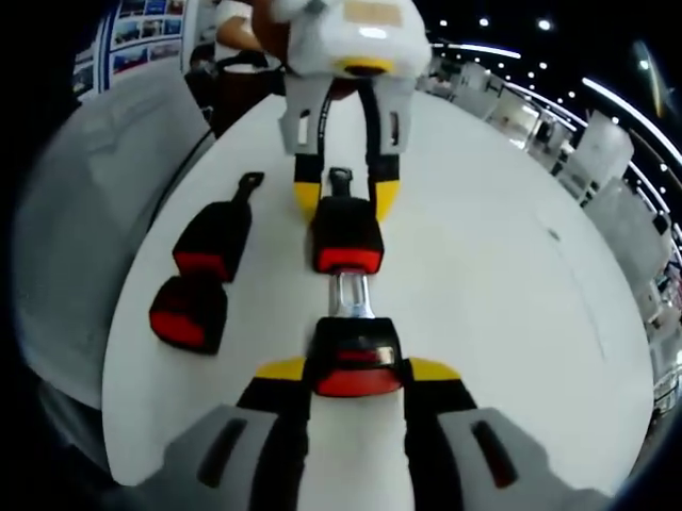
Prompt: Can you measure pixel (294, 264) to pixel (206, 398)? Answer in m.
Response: ~0.123 meters

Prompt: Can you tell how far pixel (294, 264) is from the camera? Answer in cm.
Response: ~17.8 centimeters

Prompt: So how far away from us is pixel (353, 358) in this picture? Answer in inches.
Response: ~4.3 inches

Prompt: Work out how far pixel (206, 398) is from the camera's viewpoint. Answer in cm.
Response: ~10.2 centimeters

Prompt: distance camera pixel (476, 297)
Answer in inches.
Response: ~7.2 inches

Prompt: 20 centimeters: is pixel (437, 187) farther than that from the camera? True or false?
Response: true

